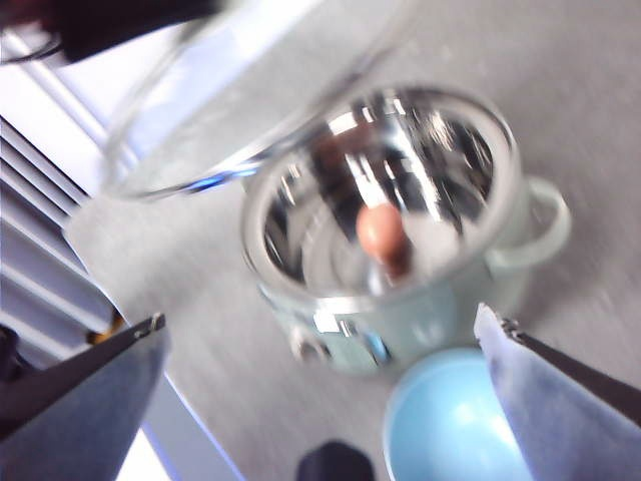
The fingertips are 277 mm off the table.
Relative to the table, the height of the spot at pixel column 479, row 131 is 135 mm.
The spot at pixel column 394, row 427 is 51 mm above the table.
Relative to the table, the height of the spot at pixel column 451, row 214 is 43 mm.
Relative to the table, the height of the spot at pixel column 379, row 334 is 99 mm.
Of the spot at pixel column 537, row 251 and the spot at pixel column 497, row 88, the spot at pixel column 497, row 88 is lower.
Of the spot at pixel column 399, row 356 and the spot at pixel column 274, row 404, the spot at pixel column 399, row 356 is higher.
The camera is 389 mm above the table.
